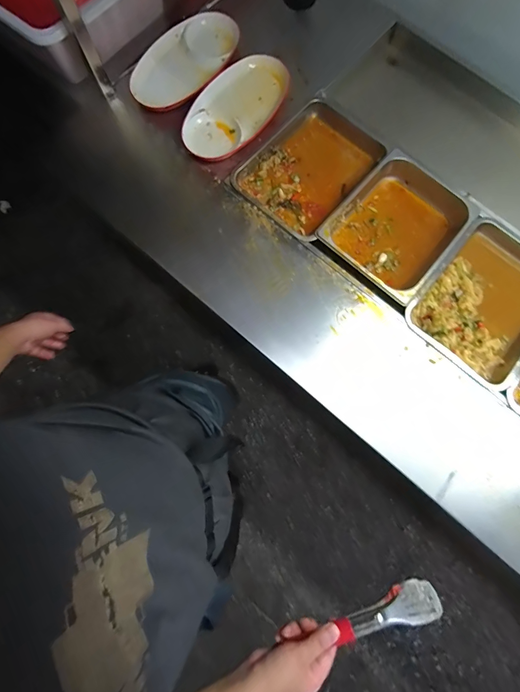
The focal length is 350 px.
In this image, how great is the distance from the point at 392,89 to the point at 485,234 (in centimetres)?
50.4

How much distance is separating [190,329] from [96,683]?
132.3 cm

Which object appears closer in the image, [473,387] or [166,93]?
[473,387]

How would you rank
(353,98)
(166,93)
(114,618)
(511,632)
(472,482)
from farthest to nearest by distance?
(511,632) > (353,98) > (166,93) > (472,482) > (114,618)

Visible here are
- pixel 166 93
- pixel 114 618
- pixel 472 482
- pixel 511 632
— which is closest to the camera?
pixel 114 618

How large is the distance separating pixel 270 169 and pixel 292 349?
45.9cm

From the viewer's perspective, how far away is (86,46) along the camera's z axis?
0.76 meters

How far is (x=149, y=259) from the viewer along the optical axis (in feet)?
4.61

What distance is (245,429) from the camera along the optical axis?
4.683 feet

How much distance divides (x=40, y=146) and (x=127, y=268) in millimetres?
508

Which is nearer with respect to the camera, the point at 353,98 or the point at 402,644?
the point at 353,98

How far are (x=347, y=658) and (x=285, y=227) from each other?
1493mm

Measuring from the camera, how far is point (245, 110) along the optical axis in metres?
0.81

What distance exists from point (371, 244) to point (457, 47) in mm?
1068

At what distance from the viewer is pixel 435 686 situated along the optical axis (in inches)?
50.41

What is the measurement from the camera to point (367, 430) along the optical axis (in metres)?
0.72

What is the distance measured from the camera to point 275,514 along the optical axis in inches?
54.68

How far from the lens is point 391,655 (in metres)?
1.31

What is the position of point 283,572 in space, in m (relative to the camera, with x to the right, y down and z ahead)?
(0.089, 0.829, 1.336)

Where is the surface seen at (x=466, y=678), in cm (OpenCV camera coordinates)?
(71.8, 114.8, 127.8)

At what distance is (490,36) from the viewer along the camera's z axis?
118.6 cm

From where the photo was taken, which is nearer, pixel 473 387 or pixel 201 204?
pixel 473 387

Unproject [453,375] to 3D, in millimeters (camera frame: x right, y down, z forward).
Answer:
(407, 58, 728)
